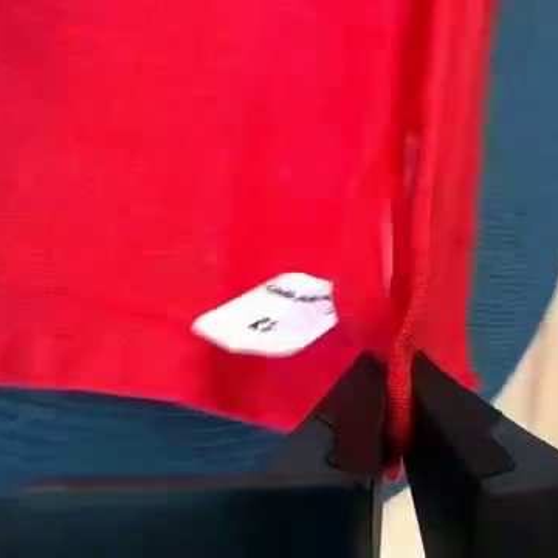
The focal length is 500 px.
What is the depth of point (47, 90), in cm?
12.8
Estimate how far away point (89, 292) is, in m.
0.131
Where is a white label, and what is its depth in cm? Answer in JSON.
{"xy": [267, 315], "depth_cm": 15.4}
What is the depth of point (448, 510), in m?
0.068
